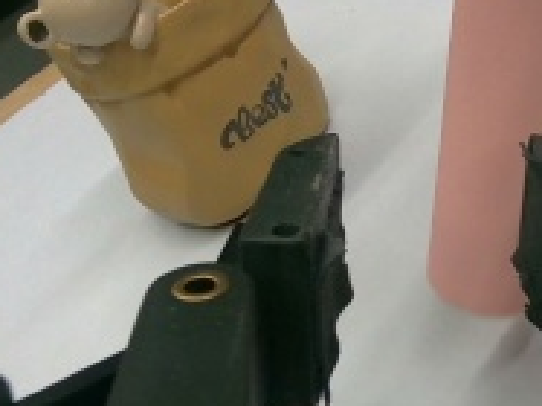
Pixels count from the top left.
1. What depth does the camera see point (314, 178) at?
10.0 centimeters
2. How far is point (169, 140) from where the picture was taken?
22.0 centimeters
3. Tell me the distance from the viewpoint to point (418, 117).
24.3 centimeters
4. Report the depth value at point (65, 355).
23.5 centimeters
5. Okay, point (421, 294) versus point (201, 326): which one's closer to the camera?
Point (201, 326)
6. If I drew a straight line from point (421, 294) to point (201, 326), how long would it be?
12.3 centimeters
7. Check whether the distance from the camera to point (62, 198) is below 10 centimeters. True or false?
False
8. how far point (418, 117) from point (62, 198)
17.2 centimeters
